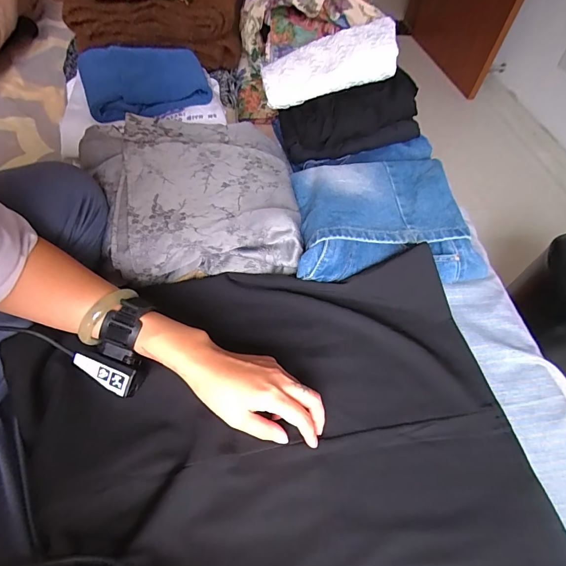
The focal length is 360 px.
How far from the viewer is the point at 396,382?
41.9cm

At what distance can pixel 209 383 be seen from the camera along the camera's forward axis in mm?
348

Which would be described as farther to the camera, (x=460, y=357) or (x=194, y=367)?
(x=460, y=357)

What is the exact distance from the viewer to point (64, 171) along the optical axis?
0.44 meters

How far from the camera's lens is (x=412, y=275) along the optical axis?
46.0cm

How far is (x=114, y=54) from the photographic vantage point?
23.13 inches

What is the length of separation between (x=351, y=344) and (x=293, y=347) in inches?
2.80

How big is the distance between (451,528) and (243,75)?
2.589 ft

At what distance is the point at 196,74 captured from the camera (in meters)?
0.60

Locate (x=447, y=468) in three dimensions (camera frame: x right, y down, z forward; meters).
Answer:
(0.170, 0.192, 0.372)

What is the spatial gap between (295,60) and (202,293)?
0.42 metres

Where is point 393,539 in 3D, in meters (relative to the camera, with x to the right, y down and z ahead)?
(0.102, 0.237, 0.332)

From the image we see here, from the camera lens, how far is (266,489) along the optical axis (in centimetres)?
34.7

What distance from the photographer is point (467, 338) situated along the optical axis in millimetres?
464

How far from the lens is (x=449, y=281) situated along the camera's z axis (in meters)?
0.49

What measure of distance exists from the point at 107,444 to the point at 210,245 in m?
0.25

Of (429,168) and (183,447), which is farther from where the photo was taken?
(429,168)

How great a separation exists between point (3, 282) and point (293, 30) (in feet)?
2.02

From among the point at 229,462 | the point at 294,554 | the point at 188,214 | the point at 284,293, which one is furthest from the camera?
the point at 284,293

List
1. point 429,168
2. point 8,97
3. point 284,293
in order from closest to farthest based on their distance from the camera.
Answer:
1. point 284,293
2. point 429,168
3. point 8,97

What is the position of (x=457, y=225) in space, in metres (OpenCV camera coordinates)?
(0.245, -0.081, 0.505)

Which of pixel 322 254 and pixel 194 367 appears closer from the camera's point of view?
pixel 194 367

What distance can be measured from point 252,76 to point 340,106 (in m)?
0.23
